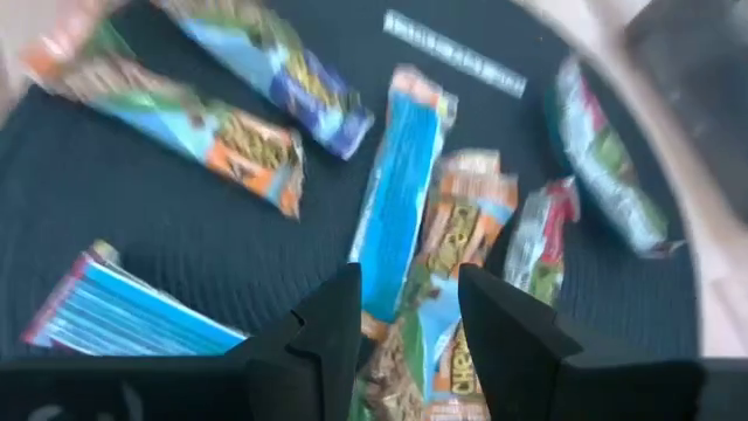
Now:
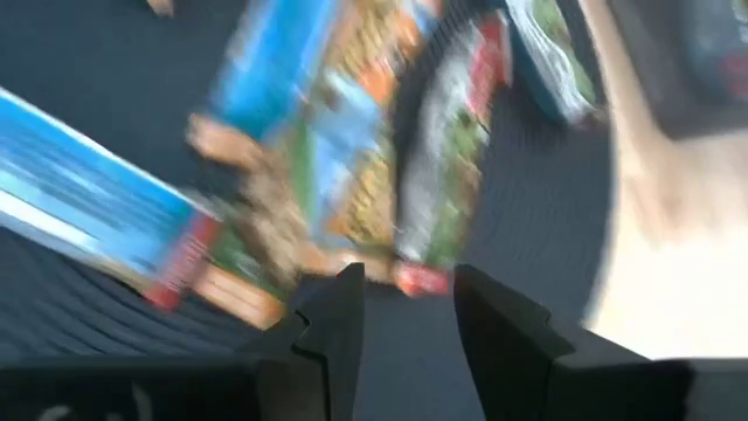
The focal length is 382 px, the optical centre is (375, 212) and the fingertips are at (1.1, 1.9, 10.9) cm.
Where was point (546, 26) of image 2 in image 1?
[611, 170]
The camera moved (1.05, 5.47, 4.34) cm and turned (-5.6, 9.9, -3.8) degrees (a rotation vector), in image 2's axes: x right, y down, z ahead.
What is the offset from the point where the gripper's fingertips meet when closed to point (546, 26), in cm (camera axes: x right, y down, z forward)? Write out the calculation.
Match in image 1: (611, 170)
Lens distortion: small
Without the rotation = (611, 170) rotated by (5.6, -9.9, 3.8) degrees = (533, 149)
Disparity in y = 149 - 26 = 123 px
Pixels from centre = 149 - 212 = -63 px
Depth = (focal length * move down - pixels from centre * move ahead) / disparity = (382 * 5.47 - (-63) * 4.34) / 123 = (2089.54 - (-273.42)) / 123 = 2362.96 / 123 = 19.2 cm
Right of the camera: about 8.7 cm
Down from the camera: about -9.5 cm
Offset = (right, down, depth) - fingertips = (8.7, -9.5, 19.2) - (1.1, 1.9, 10.9) = (7.6, -11.4, 8.3) cm
Between the fingers? no
